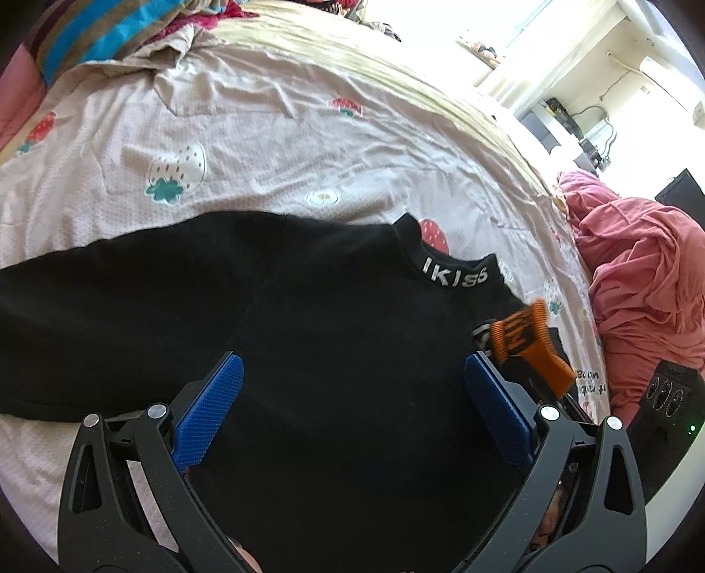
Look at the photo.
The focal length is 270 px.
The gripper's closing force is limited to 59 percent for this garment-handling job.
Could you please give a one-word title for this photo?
Laundry
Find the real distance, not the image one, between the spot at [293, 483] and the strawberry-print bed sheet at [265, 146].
approx 30.5 centimetres
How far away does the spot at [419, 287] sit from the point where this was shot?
I'd estimate 26.2 centimetres.
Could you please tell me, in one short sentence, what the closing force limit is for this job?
The closing force is limited to 59 percent.
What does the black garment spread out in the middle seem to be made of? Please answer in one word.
Fabric
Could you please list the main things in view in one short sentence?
A black garment, a printed bed sheet, pink fabric, a striped cushion-like item and a gripper with blue pads are in view.
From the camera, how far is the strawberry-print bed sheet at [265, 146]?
25.7 centimetres.
